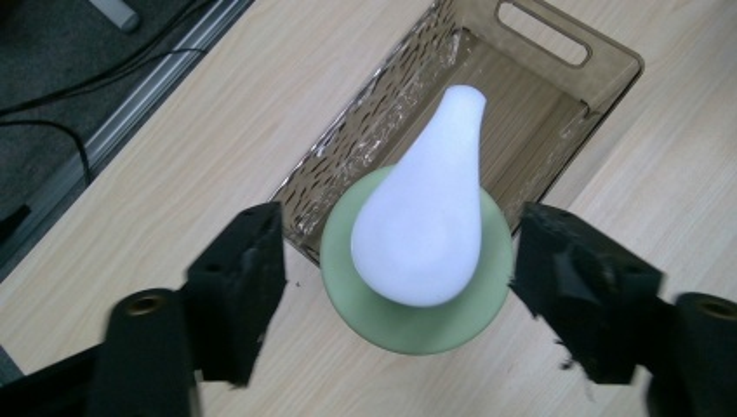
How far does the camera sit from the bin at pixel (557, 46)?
About 35.0 cm.
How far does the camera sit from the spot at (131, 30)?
About 111.3 cm.
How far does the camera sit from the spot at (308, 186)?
About 31.7 cm.
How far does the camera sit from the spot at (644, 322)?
About 6.8 cm.
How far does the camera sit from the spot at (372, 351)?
About 32.7 cm.
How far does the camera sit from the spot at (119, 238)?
About 37.4 cm.
